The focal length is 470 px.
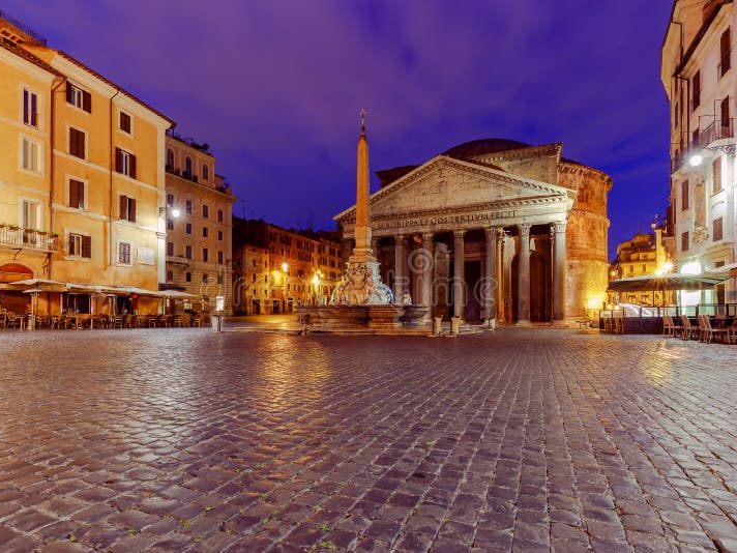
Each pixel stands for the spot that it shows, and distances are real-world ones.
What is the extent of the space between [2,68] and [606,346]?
95.8ft

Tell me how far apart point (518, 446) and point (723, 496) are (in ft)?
4.45

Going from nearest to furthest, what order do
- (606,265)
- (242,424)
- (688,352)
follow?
(242,424), (688,352), (606,265)

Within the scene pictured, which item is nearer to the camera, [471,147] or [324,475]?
[324,475]

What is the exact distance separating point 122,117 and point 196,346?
2256cm

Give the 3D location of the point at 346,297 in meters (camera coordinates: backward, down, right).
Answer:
(-21.81, 0.99, -1.05)

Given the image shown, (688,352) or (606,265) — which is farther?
(606,265)

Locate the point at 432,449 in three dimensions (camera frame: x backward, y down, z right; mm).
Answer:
(-3822, 1404, 513)

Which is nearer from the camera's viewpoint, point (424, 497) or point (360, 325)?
point (424, 497)

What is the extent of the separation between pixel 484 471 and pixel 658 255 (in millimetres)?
53749

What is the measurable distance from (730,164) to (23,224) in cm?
3340

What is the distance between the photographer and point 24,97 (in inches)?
925

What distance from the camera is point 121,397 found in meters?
5.79

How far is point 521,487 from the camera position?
307cm

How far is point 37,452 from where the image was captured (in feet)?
11.8

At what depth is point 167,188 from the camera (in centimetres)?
4063

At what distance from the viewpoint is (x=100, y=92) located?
2776cm

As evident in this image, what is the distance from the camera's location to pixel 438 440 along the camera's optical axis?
4.10 meters

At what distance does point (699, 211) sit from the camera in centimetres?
2445

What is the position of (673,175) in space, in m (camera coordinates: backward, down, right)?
(-28.18, -5.94, 17.93)

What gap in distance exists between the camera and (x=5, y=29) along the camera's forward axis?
2591cm

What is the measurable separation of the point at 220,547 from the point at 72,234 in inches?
1120

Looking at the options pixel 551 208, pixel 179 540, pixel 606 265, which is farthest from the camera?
pixel 606 265
